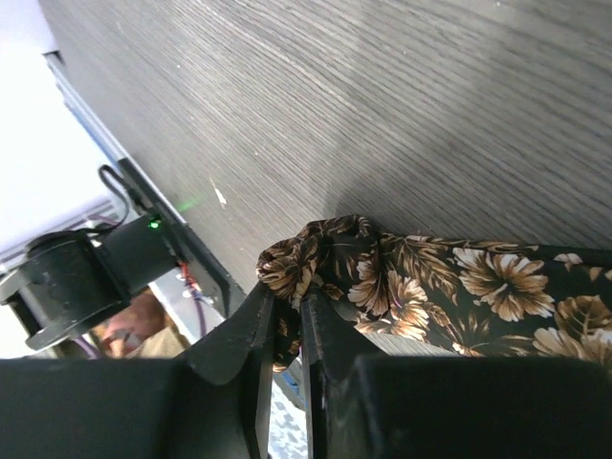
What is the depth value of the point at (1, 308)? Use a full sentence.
In this image, the depth of the point at (1, 308) is roughly 13.6 in.

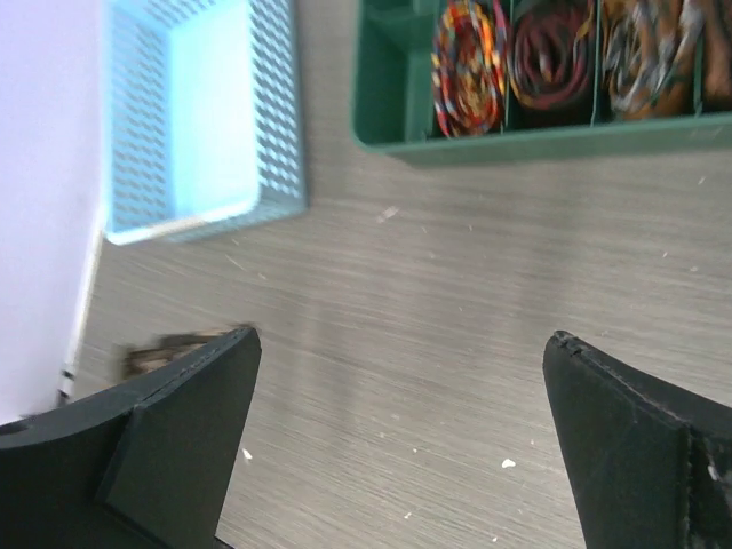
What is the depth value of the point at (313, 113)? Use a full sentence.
In this image, the depth of the point at (313, 113) is roughly 20.6 in.

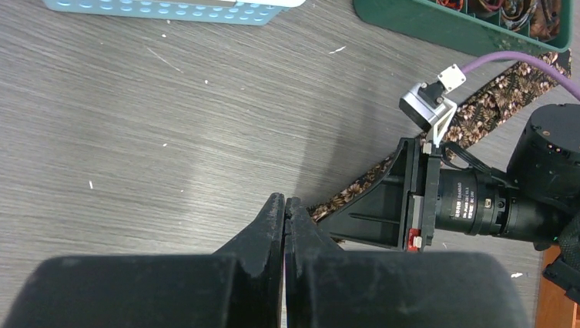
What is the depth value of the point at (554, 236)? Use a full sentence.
In this image, the depth of the point at (554, 236) is roughly 10.3 in.

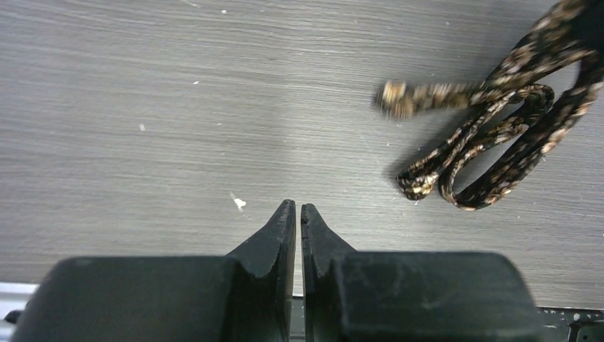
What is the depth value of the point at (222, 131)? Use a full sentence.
In this image, the depth of the point at (222, 131) is roughly 12.1 in.

